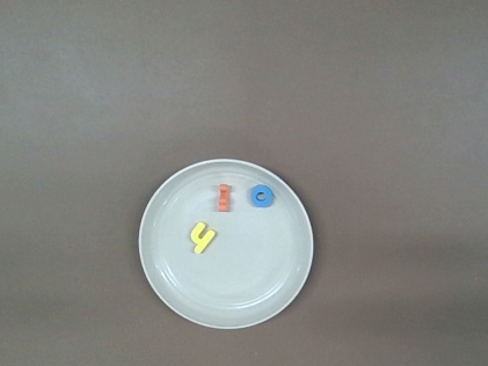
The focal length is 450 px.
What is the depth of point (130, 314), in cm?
55.7
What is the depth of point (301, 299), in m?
0.549
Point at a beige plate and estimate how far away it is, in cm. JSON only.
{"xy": [248, 292], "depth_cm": 54.2}
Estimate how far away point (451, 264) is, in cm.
53.8
